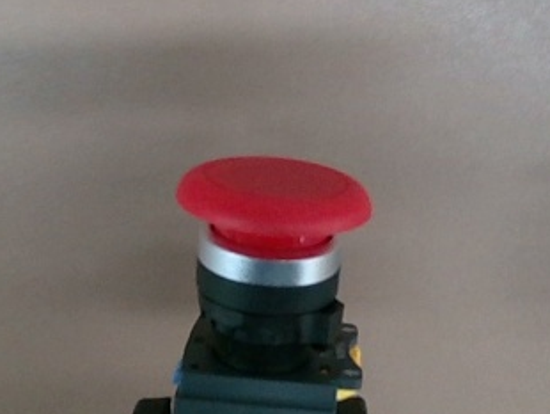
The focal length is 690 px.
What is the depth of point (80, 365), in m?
0.323
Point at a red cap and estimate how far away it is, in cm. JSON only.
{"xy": [265, 207], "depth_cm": 13.4}
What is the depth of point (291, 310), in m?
0.136
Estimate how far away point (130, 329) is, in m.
0.315
